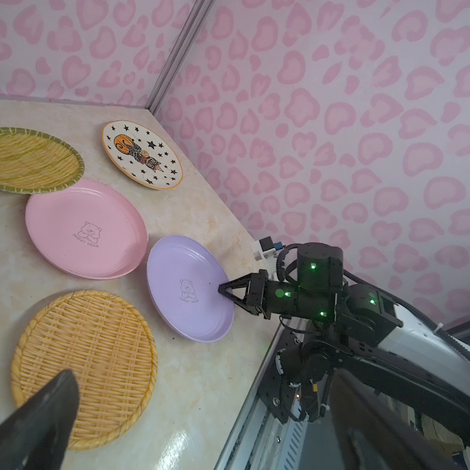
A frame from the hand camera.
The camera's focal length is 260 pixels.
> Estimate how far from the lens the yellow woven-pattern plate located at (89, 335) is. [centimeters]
36.2
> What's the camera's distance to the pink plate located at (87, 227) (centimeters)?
46.1
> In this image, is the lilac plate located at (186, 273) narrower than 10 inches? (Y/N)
Y
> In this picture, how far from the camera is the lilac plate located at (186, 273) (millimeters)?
542
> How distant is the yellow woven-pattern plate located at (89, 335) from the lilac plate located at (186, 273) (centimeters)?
22.4
